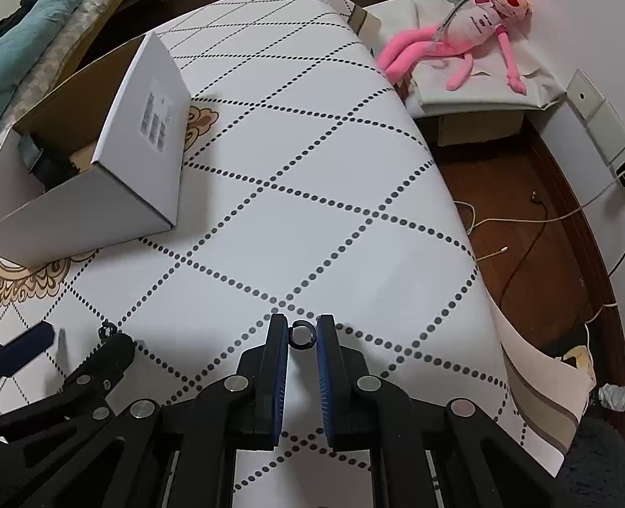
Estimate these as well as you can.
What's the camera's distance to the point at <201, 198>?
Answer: About 6.9 in.
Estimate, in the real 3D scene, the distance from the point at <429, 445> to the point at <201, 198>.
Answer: 6.6 in
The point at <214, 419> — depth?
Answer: Its depth is about 2.5 in.
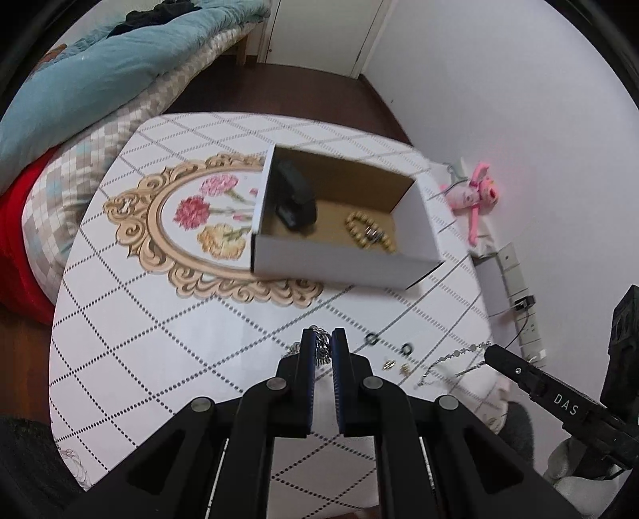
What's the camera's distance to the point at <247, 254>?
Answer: About 9.5 in.
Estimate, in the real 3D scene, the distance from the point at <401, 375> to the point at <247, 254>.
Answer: 8.0 in
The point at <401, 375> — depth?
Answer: Its depth is about 8.9 in.
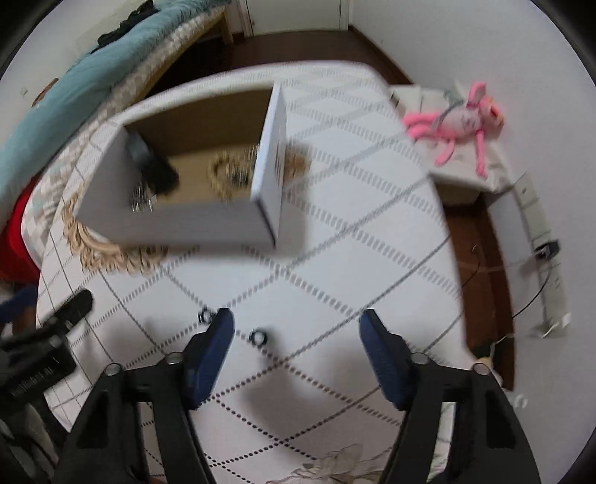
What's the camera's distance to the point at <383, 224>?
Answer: About 7.2 in.
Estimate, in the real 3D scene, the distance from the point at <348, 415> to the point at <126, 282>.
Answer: 9.1 in
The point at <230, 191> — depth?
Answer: Its depth is about 8.0 in.
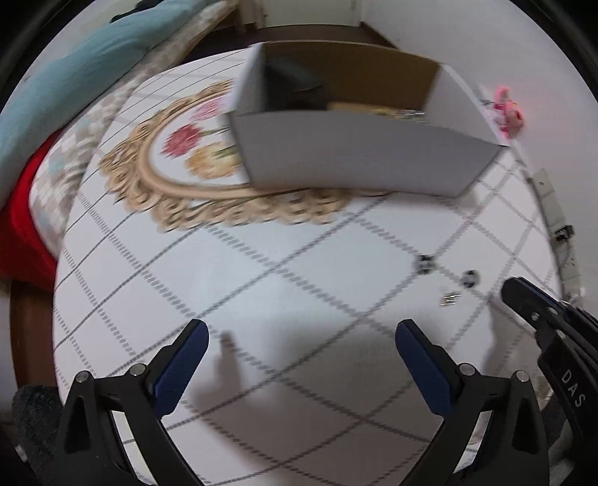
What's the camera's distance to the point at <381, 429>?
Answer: About 4.2 in.
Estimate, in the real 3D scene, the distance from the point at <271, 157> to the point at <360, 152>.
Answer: 2.1 in
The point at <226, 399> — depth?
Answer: Its depth is about 4.6 in.
